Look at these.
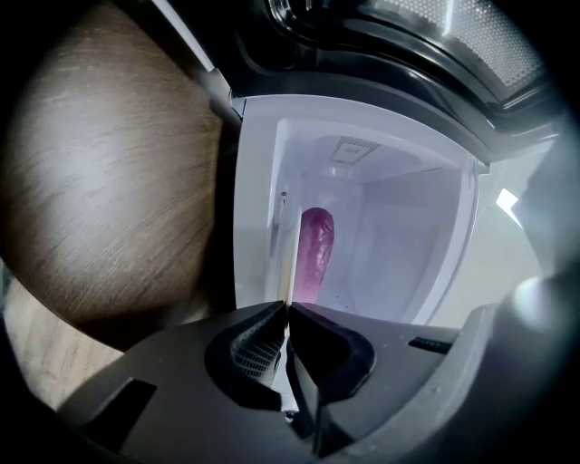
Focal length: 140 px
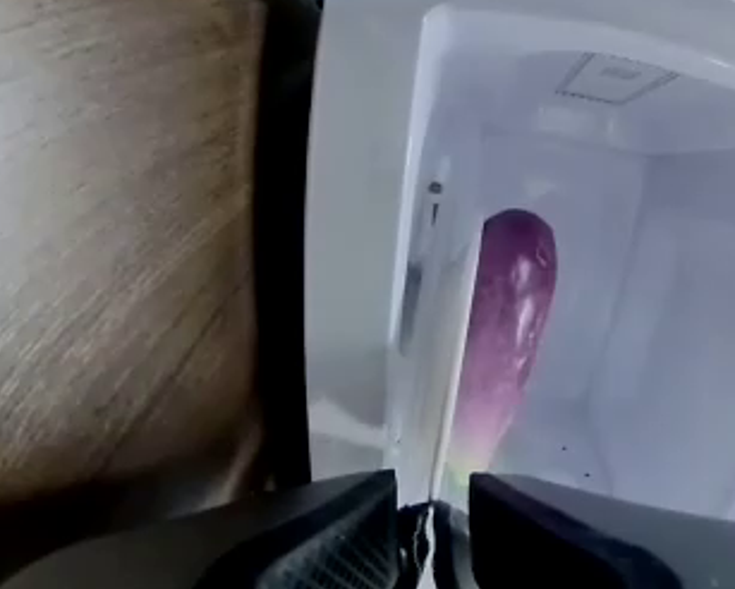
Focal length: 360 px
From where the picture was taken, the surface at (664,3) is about 55mm away.
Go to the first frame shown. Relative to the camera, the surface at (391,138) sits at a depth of 82mm.
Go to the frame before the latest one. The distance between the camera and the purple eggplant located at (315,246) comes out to 142mm.
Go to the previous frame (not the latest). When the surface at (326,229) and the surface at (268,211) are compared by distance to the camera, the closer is the surface at (268,211).
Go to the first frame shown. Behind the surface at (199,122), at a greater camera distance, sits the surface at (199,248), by 27mm.
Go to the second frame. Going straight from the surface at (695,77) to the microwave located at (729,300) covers 155mm.
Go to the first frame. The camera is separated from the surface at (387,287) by 190mm.
